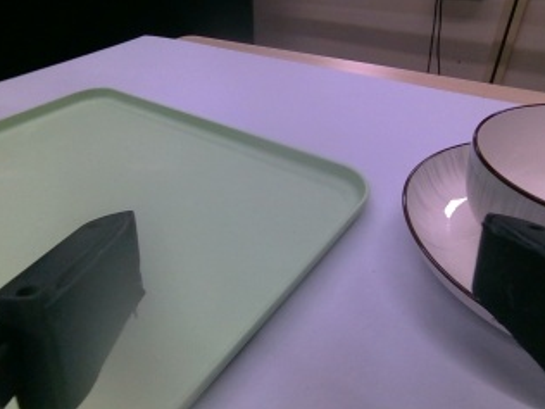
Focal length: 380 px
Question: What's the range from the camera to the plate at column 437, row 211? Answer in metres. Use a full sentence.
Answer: In camera coordinates, the plate at column 437, row 211 has a depth of 0.245 metres.

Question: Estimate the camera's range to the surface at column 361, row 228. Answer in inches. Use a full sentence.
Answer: Seen from the camera, the surface at column 361, row 228 lies at a depth of 9.9 inches.

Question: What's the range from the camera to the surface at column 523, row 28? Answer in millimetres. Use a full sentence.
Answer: The camera sees the surface at column 523, row 28 at a depth of 1228 millimetres.

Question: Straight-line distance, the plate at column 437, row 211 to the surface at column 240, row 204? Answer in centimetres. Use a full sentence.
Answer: The direct distance between the plate at column 437, row 211 and the surface at column 240, row 204 works out to 13.4 centimetres.

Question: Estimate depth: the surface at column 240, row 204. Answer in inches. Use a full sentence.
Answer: The surface at column 240, row 204 appears at a camera distance of 10.8 inches.

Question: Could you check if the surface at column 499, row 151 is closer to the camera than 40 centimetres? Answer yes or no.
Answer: Yes.

